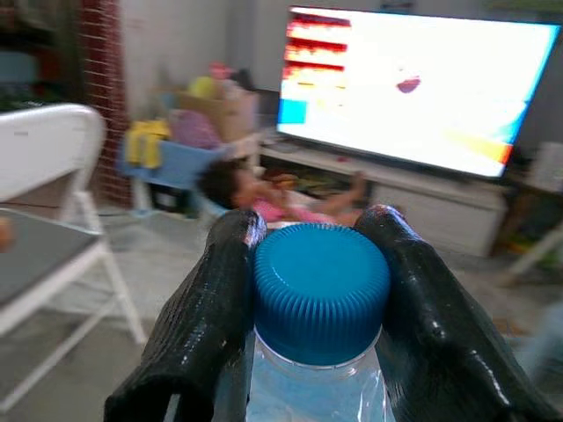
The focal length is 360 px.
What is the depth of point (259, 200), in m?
1.265
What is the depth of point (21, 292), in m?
0.716
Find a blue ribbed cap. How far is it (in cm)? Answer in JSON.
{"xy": [321, 286], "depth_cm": 7.0}
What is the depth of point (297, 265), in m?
0.074
